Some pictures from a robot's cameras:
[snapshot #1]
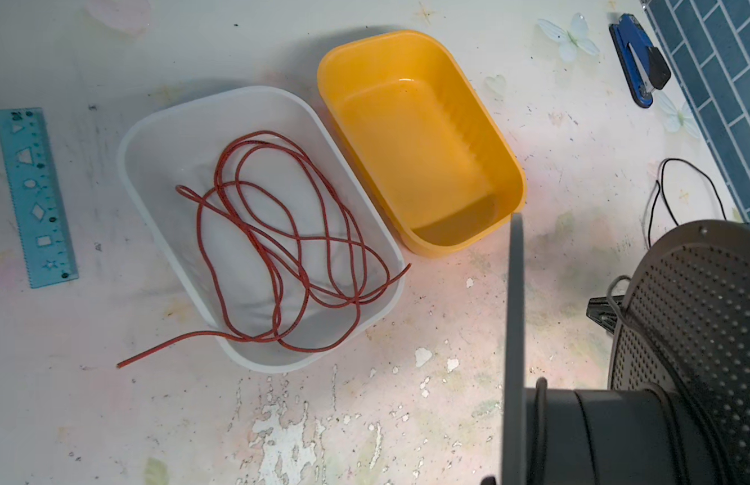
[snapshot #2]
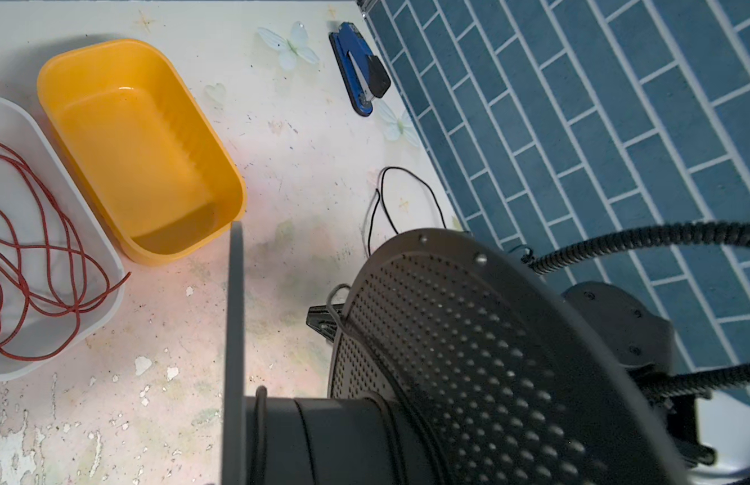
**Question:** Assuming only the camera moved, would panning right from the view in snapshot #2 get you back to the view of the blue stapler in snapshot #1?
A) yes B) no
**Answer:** B

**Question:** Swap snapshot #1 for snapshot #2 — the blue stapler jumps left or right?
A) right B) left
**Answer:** B

